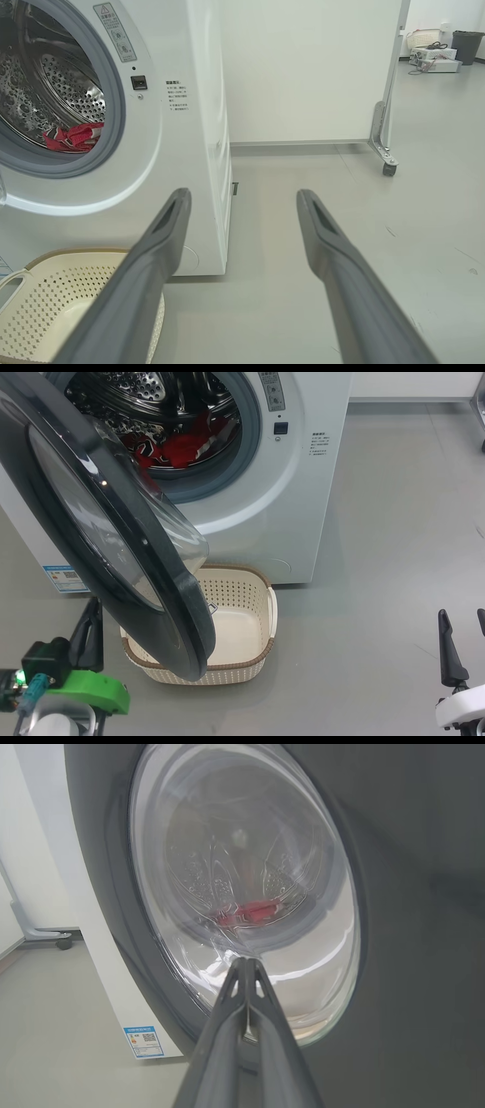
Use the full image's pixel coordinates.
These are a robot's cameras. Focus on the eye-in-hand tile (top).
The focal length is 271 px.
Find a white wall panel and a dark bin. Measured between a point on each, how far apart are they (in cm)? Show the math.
White wall panel: at (311, 55), depth ≈ 98.0 cm
Dark bin: at (467, 45), depth ≈ 315.0 cm
Difference in the image plane ≈ 290.0 cm
Depth difference = 315.0 - 98.0 = 217.0 cm
Distance = sqrt(difference in the image plane^2 + depth difference^2) = sqrt(290.0^2 + 217.0^2) = 362.2 cm
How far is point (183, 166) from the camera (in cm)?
47.5
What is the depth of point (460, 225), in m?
0.776
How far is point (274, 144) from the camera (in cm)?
117.7
